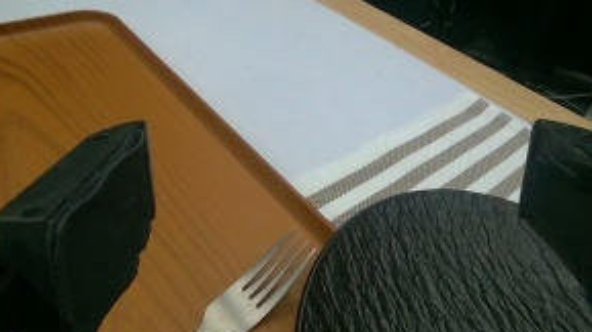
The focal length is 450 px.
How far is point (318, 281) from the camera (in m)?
0.21
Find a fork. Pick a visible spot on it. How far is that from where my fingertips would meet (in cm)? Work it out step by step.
Where the fingertips would meet: pixel (331, 140), depth: about 11.2 cm
Fork: pixel (238, 310), depth: about 21.9 cm
Forward = object depth - fingertip depth = 21.9 - 11.2 = 10.7 cm
Right of the fingertips: about -3.7 cm
Down from the fingertips: about 9.0 cm
Distance = sqrt(forward^2 + right^2 + down^2) = sqrt(10.7^2 + (-3.7)^2 + 9.0^2) = 14.5 cm
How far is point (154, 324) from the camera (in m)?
0.21
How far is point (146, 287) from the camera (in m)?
0.22
